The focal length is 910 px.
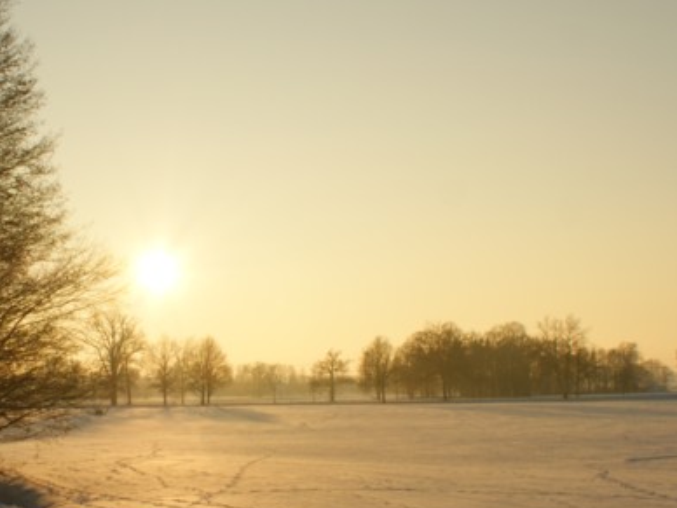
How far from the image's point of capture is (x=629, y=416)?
6121 centimetres

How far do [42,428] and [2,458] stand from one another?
46.1ft

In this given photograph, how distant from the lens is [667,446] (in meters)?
37.8

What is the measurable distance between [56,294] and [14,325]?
126 centimetres

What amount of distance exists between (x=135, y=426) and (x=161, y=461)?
110 ft

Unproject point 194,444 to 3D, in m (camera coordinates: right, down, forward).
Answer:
(-7.54, 9.91, 46.44)

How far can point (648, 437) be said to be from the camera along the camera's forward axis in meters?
42.6

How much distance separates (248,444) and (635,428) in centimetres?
1994

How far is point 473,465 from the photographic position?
31962 millimetres

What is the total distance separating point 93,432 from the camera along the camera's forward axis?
61388 millimetres

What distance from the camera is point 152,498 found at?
75.5ft

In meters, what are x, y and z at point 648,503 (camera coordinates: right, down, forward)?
(6.69, 5.52, 20.78)

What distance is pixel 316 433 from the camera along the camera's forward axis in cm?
5432

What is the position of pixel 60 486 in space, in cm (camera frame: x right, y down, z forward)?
(-823, 687, 2589)

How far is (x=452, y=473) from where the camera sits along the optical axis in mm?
28521

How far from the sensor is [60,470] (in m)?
31.5

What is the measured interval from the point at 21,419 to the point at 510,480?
13.5 metres
